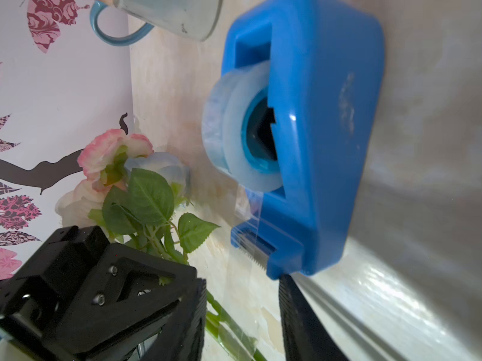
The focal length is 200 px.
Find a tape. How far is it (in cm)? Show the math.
Position in the image: (238, 115)
Edges: (202, 133), (269, 126)
Apparent size = √((269 - 202)² + (133 - 126)²) = 67 px
Actual size ≈ 2.8 cm
Distance = focal length · actual size / apparent size = 200 · 2.8 / 67 = 8.4 cm
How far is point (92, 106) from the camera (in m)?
0.532
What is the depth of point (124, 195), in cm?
19.9
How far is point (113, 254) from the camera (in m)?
0.163
